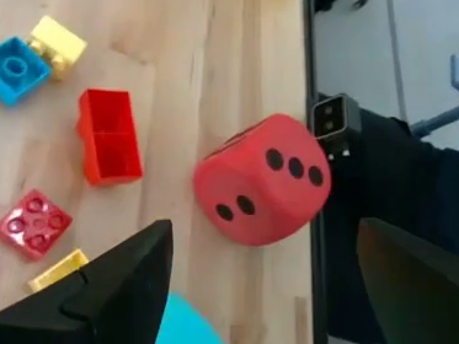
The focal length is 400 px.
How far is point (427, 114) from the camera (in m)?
2.517
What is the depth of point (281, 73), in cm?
45.0
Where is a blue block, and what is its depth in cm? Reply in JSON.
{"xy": [10, 68], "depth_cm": 25.9}
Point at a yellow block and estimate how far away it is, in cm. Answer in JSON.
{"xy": [59, 46], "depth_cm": 26.7}
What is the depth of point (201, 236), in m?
0.331
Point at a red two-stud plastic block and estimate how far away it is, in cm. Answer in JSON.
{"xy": [35, 222], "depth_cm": 24.2}
